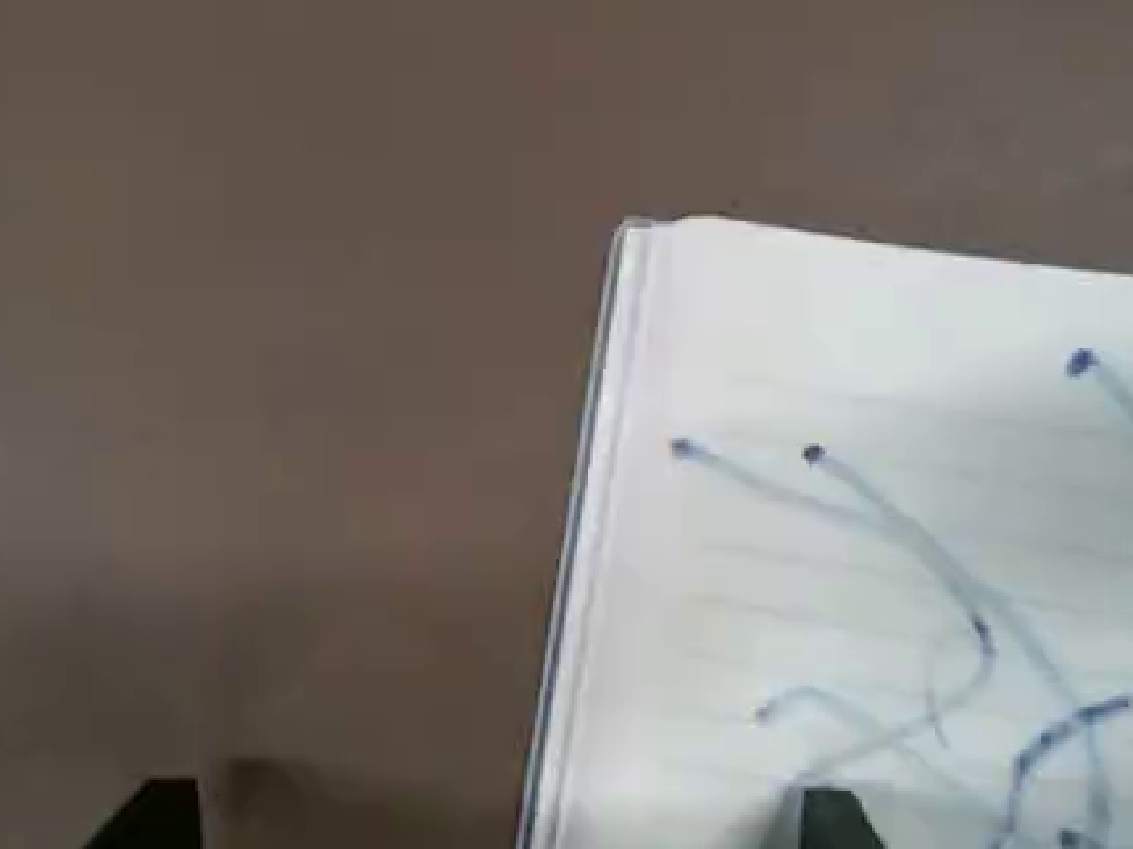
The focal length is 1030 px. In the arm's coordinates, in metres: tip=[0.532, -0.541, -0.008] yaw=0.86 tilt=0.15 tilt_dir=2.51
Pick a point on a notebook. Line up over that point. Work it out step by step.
Notebook: at (1015, 552)
Going straight down, the gripper lands at: (506, 799)
Error right in the image ≈ 0.072 m
Error up in the image ≈ 0.039 m
Image right, in the arm's axes = (cos(yaw), sin(yaw)) = (cos(0.86), sin(0.86)) = (0.652, 0.758)
Image up, in the arm's axes = (-sin(yaw), cos(yaw)) = (-0.758, 0.652)
Move = error right * image right + error up * image up = 0.072 * (0.652, 0.758) + 0.039 * (-0.758, 0.652) = (0.017, 0.080) m
Target = tip + move = (0.532, -0.541) + (0.017, 0.080) = (0.549, -0.461) m
Distance to move = sqrt(0.017^2 + 0.080^2) = 0.082 m
Lined up to begin with (within 0.02 m)? 0.082 >= 0.02, so no
